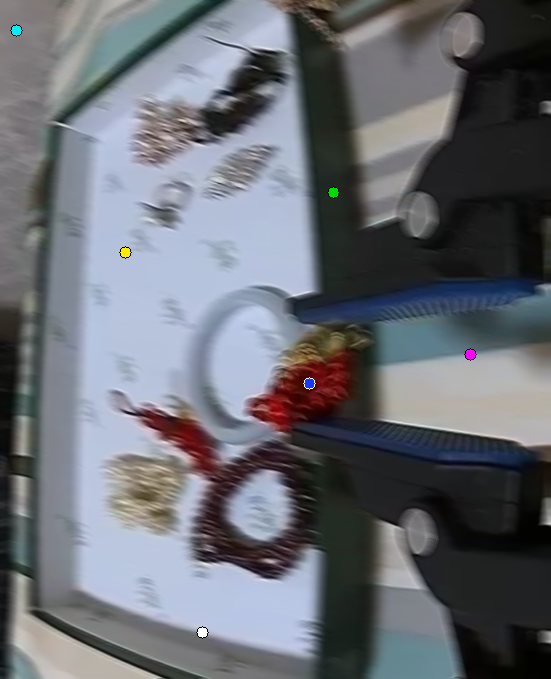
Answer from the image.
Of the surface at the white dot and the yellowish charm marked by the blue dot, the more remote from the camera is the surface at the white dot.
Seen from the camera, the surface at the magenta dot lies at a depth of 20 centimeters.
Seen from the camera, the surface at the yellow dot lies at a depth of 34 centimeters.
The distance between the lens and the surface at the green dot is 23 centimeters.
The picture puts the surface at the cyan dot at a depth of 75 centimeters.
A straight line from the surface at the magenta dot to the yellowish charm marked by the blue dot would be 10 centimeters long.
